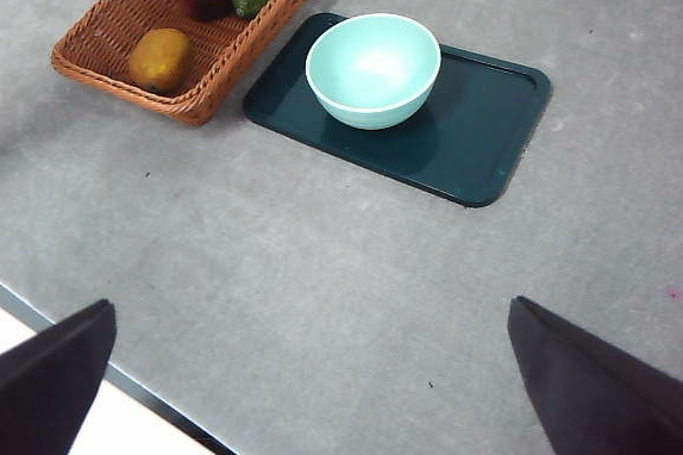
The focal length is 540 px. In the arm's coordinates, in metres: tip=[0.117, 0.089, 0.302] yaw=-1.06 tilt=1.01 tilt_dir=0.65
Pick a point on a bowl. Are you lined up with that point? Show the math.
Bowl: at (371, 68)
Where the gripper would land, going straight down: below the image
Error right in the image ≈ 0.006 m
Error up in the image ≈ 0.351 m
Image right, in the arm's axes = (cos(yaw), sin(yaw)) = (cos(-1.06), sin(-1.06)) = (0.489, -0.872)
Image up, in the arm's axes = (-sin(yaw), cos(yaw)) = (0.872, 0.489)
Move = error right × image right + error up × image up = 0.006 × (0.489, -0.872) + 0.351 × (0.872, 0.489) = (0.309, 0.166) m
New position = tip + move = (0.117, 0.089) + (0.309, 0.166) = (0.426, 0.255) m
Distance to move = √(0.309² + 0.166²) = 0.351 m
Lined up (within 0.02 m)? 0.351 ≥ 0.02, so no
